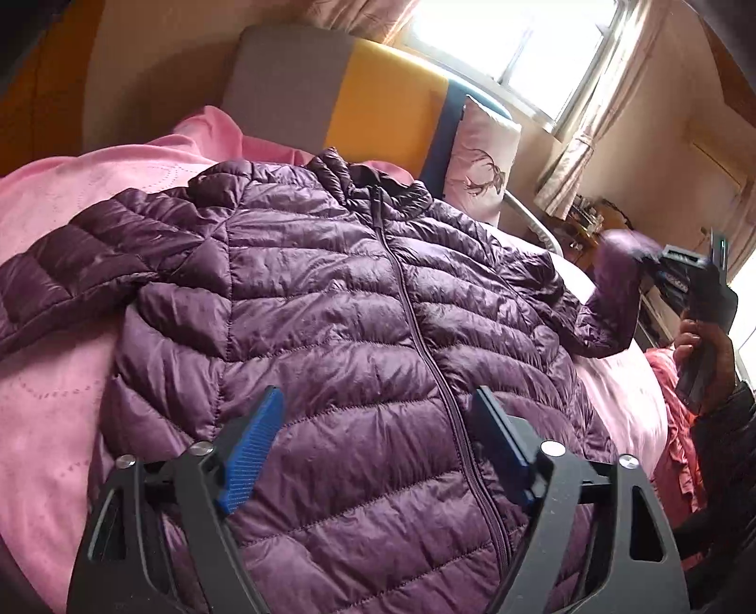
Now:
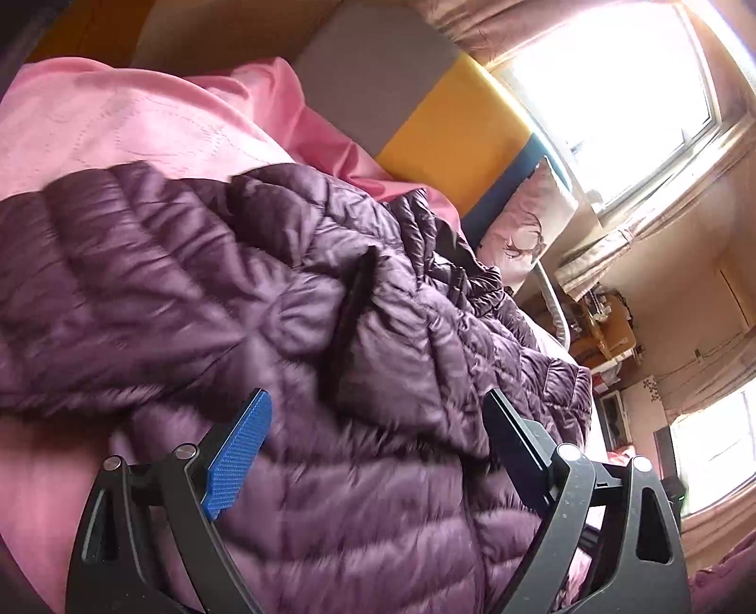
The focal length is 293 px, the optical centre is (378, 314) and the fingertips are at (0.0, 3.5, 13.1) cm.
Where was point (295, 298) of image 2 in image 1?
[235, 219]
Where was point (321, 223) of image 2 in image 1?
[249, 184]
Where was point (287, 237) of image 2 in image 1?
[227, 193]
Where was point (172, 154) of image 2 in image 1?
[147, 186]
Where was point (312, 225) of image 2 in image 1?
[243, 185]
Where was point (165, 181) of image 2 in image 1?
[147, 194]
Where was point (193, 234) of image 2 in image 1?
[170, 207]
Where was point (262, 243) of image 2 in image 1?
[212, 202]
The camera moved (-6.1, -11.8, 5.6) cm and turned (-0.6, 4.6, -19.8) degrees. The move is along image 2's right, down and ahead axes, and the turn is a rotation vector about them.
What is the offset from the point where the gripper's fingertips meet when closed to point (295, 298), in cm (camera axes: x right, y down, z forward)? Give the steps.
Match in image 1: (235, 219)
Lens distortion: too large to triangulate
Depth by eye: about 16.2 cm
Right of the camera = (x - centre x) * depth / focal length = (295 - 378) * 16.2 / 293 = -4.6 cm
Down from the camera = (y - centre y) * depth / focal length = (298 - 314) * 16.2 / 293 = -0.9 cm
Offset = (right, down, depth) - fingertips = (-4.6, -0.9, 16.2) - (0.0, 3.5, 13.1) = (-4.6, -4.4, 3.1) cm
Would the fingertips close on that exact spot? no
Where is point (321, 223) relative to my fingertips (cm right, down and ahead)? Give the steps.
Match in image 1: (249, 184)
Lens distortion: too large to triangulate
Depth by eye: about 20.2 cm
Right of the camera: about -4.1 cm
Down from the camera: about -6.6 cm
Offset = (right, down, depth) - fingertips = (-4.1, -6.6, 20.2) - (0.0, 3.5, 13.1) = (-4.1, -10.1, 7.1) cm
Would the fingertips close on that exact spot? no
